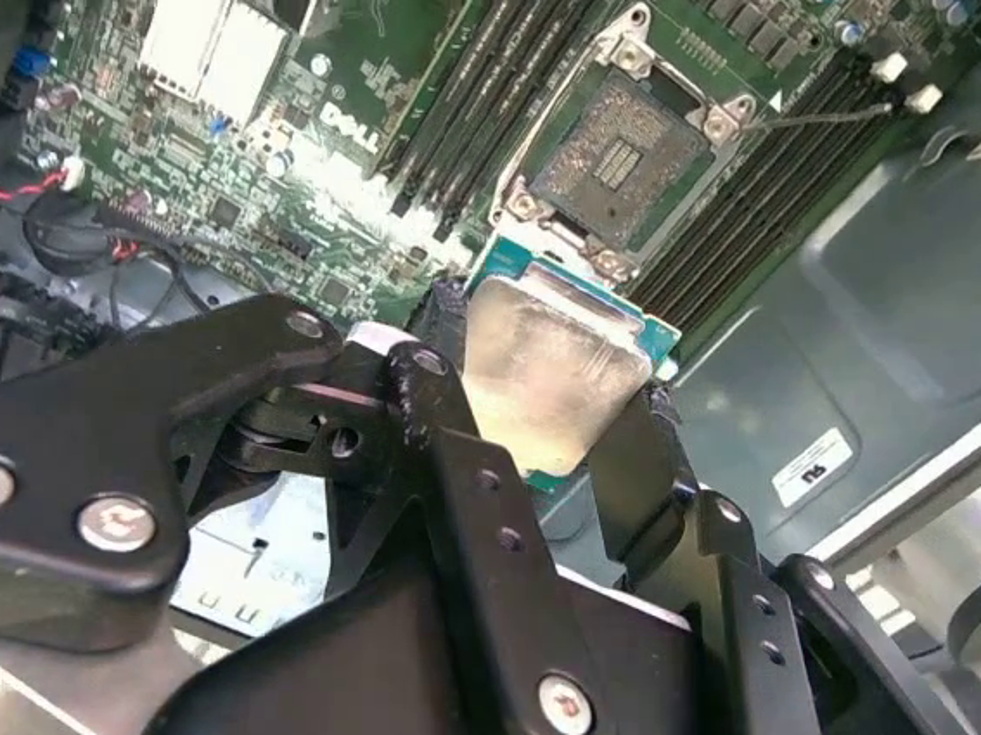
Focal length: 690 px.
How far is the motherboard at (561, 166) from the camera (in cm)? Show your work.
Real size ≈ 34.8 cm
Edge pixels: (37, 166), (857, 166)
Size in pixels = 857 - 37 = 820 px
Distance from the camera = focal length · real size / size in pixels = 690 · 34.8 / 820 = 29.3 cm
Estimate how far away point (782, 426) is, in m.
0.265
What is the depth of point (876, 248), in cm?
27.1
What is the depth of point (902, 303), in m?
0.244
